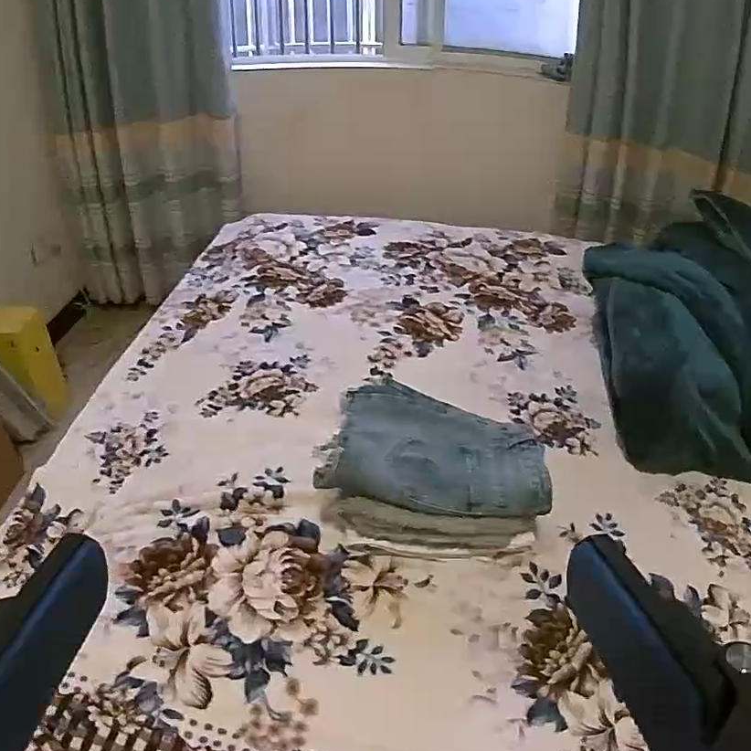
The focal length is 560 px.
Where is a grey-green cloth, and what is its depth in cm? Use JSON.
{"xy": [403, 448], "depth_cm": 82.2}
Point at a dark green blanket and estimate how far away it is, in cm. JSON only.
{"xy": [743, 361], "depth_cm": 95.0}
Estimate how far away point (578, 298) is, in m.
1.46
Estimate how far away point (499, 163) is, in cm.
189.1
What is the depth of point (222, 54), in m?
1.76
